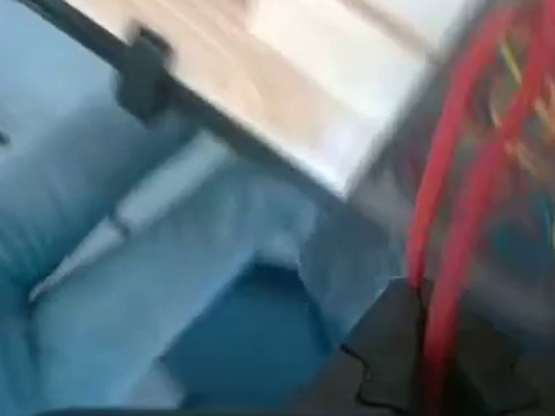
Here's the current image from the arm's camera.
Which one is closer to the lens, point (209, 44) or point (370, 7), in this image?
Answer: Point (370, 7)
Depth reading at point (157, 42)? Measure in millimetres.
Answer: 314 millimeters
How far away does point (512, 178) sit from the point where this was shot? Measure in millimetres.
Answer: 245 millimeters
how much further is point (309, 315) than point (384, 248) from the cam
Measure in millimetres.
Answer: 577 millimeters
What's the as-the-crow-flies distance from point (384, 248) to point (370, 7)? Measure in millimetres.
Answer: 139 millimeters
How far does point (444, 14) lie from the point of view of this shot? Measure in millimetres.
Answer: 221 millimeters
Please compute the straight-line distance between point (444, 14) and point (512, 178). Measure in millimetres.
Answer: 84 millimeters
